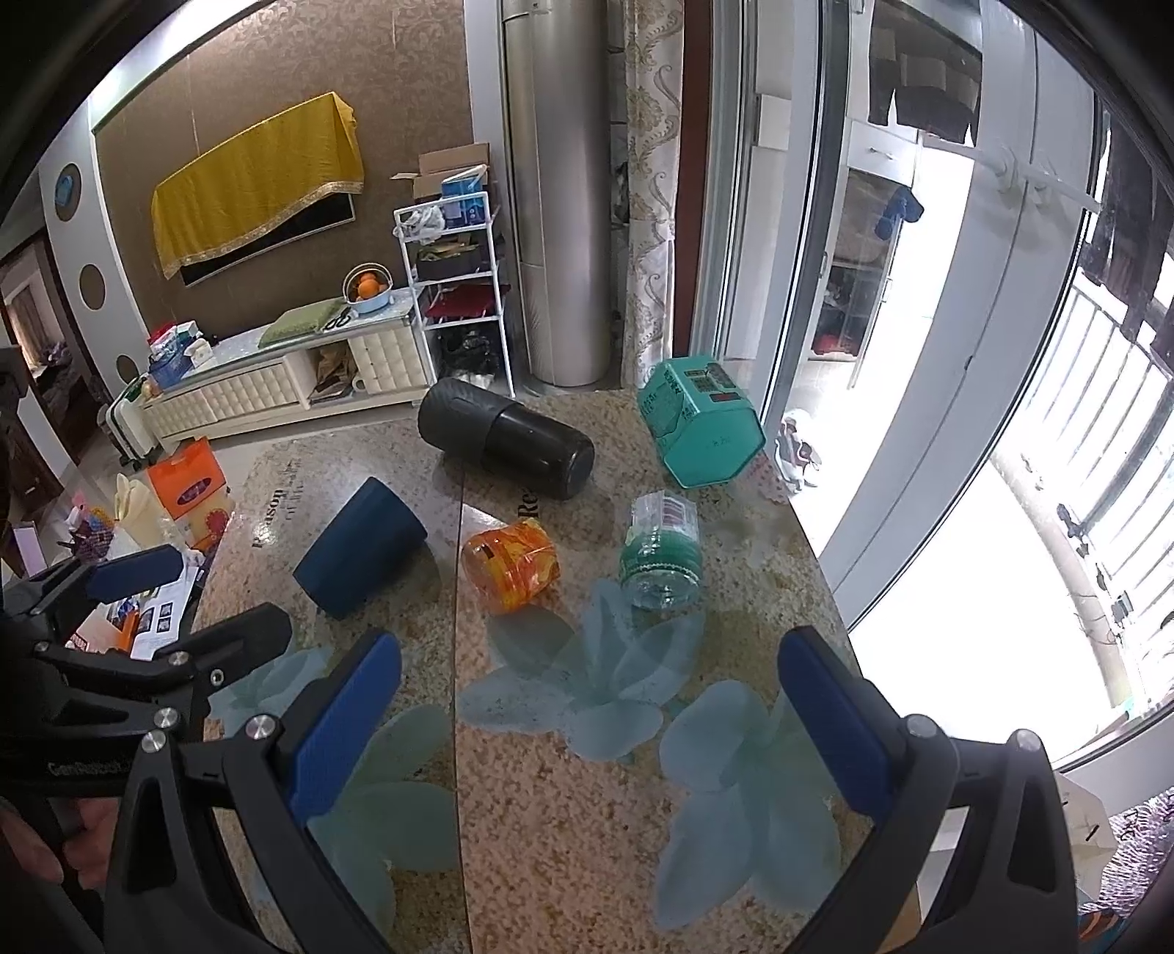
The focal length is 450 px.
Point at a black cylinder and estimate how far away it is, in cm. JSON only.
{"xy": [462, 419], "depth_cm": 41.6}
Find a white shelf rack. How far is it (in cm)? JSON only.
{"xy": [491, 273], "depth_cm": 140.0}
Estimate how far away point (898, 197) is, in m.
0.961
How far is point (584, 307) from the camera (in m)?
1.552
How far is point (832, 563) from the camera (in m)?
0.837
